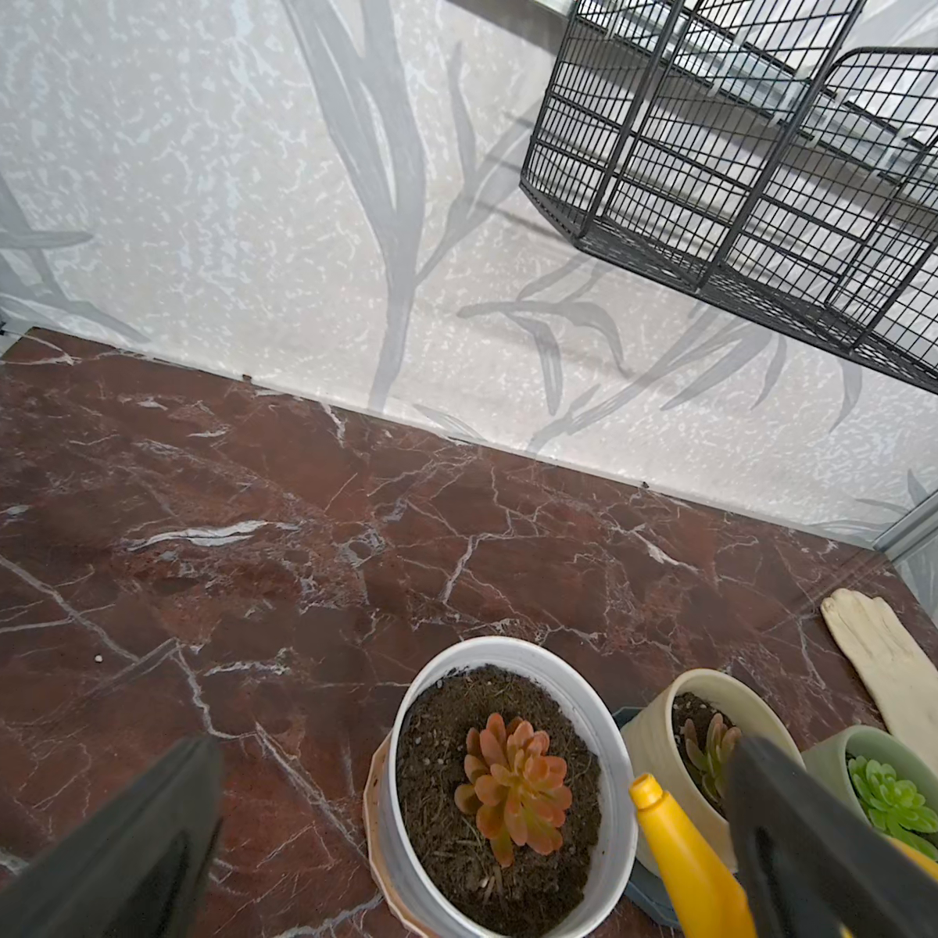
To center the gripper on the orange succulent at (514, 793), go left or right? right
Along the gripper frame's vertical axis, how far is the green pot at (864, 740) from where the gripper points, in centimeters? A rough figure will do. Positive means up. -26
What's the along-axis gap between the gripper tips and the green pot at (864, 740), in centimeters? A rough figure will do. 20
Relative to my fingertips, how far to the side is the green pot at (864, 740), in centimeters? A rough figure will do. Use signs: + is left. -30
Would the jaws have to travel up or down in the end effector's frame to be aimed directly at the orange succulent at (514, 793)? down
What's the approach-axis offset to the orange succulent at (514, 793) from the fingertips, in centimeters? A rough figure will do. 10
